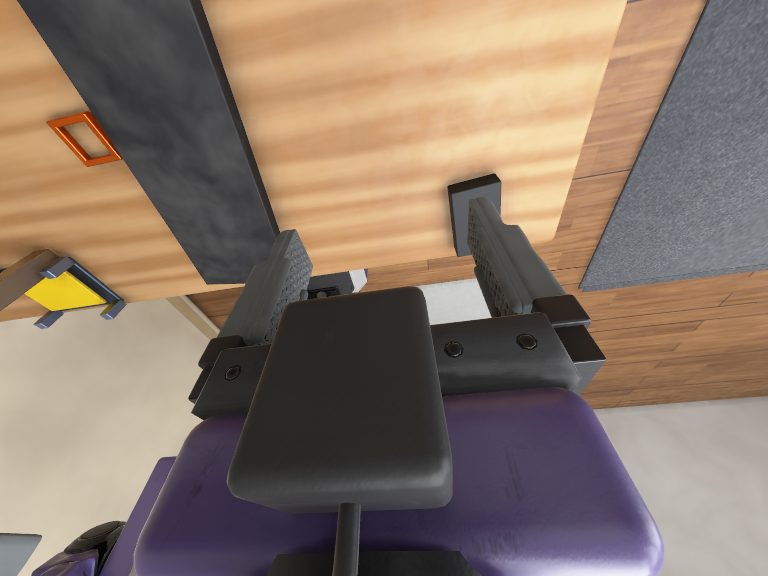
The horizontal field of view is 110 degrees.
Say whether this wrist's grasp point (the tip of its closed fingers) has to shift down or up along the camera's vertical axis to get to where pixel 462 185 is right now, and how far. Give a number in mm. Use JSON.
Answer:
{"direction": "up", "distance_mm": 108}

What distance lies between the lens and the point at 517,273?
97 mm

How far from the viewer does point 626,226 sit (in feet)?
4.195

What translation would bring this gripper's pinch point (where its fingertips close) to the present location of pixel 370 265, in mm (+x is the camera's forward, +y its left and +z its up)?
(318, 24, 9)

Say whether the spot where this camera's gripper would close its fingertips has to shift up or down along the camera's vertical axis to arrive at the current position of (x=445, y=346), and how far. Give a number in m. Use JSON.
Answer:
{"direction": "down", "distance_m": 0.045}

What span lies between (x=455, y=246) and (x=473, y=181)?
10.0 centimetres

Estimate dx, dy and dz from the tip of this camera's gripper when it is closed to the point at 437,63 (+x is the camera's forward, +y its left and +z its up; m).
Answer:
(0.129, -0.057, 0.207)

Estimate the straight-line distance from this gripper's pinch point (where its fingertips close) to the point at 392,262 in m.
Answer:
0.315

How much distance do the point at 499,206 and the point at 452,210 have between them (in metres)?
0.063

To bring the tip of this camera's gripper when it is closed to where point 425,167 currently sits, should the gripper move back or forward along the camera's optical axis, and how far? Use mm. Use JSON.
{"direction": "forward", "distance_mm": 203}

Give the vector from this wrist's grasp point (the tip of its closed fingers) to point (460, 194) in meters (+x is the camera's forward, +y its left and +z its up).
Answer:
(0.200, -0.101, 0.093)

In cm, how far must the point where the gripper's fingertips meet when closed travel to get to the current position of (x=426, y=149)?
24.3

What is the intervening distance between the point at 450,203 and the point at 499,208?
67 mm

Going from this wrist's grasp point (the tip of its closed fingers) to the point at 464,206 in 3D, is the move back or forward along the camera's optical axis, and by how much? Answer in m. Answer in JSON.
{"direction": "forward", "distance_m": 0.212}

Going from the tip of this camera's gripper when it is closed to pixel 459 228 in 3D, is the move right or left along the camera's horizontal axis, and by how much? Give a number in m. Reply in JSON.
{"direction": "right", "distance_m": 0.110}

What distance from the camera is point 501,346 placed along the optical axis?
67 millimetres

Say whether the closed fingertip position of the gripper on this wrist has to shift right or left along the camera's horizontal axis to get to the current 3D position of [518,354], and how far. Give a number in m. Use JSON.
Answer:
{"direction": "right", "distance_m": 0.032}

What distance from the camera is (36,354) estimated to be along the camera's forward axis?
0.928m

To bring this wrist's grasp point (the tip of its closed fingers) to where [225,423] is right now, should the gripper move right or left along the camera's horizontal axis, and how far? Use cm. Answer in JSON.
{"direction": "left", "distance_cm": 3.8}

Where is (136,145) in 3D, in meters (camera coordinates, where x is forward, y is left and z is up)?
(0.314, 0.289, 0.166)
